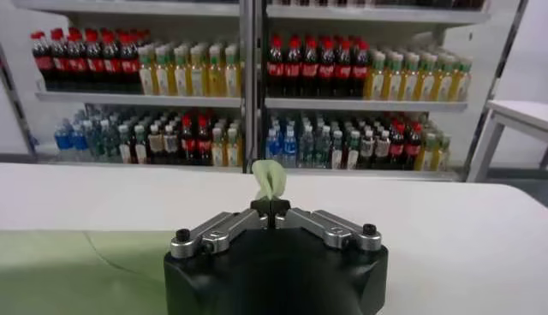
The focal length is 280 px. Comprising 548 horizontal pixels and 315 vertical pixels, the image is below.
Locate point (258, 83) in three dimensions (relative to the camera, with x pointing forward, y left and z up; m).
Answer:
(1.116, 0.075, 0.304)

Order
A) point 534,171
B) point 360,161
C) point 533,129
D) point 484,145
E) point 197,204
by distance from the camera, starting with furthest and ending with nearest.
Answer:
point 534,171
point 360,161
point 484,145
point 533,129
point 197,204

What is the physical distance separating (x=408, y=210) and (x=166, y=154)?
1188mm

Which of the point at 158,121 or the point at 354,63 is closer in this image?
the point at 354,63

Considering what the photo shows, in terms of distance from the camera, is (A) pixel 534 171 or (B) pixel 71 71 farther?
(A) pixel 534 171

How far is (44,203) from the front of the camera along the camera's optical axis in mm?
380

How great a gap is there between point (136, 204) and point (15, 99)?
1218mm

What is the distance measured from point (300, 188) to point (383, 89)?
96.2cm

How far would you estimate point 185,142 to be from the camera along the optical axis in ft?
4.284

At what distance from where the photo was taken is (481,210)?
1.337ft

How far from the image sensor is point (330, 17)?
112.5 cm

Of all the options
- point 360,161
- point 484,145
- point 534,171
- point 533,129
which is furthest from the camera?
point 534,171

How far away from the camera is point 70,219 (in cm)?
35.3

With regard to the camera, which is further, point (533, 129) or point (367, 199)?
point (533, 129)

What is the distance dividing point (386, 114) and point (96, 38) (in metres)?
1.379

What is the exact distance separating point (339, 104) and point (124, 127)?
0.979m

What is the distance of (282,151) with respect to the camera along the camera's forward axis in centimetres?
132.5

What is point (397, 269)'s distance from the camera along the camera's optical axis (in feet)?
0.992

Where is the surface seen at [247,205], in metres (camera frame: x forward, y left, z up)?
(0.391, 0.040, -0.062)

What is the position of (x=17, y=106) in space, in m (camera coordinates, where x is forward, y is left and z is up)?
(1.172, 1.080, 0.225)

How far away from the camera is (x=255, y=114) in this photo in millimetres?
1164

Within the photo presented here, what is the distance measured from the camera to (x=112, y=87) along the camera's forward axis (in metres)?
1.233

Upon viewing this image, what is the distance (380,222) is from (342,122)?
1119 millimetres
